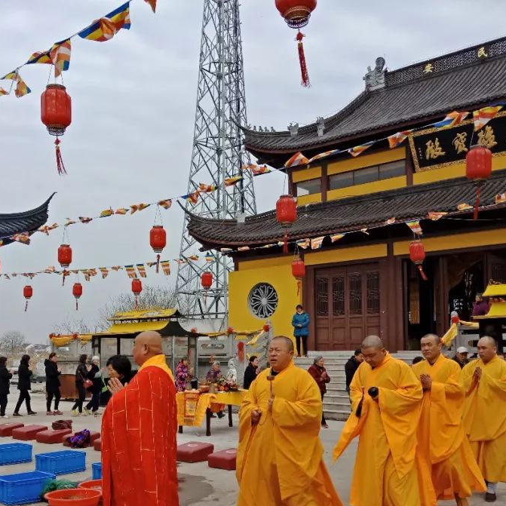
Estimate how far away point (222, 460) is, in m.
7.94
